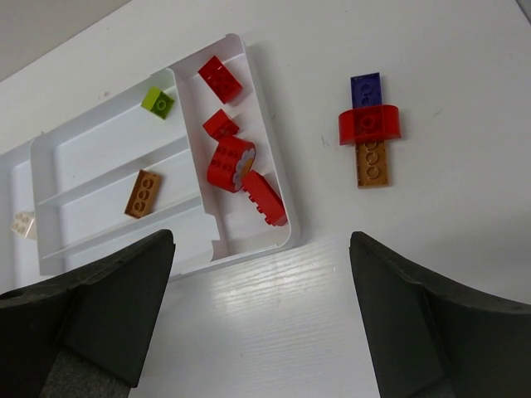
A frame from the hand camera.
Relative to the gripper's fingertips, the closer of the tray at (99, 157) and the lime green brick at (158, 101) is the lime green brick.
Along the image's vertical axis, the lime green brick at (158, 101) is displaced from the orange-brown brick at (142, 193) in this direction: up.
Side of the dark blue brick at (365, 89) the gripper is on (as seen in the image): left
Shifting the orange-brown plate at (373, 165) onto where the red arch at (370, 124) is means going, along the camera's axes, 0.00 metres to the left, 0.04 metres up and 0.00 metres back.
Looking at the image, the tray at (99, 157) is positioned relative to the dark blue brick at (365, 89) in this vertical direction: down.
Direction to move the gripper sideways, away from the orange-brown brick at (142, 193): right.
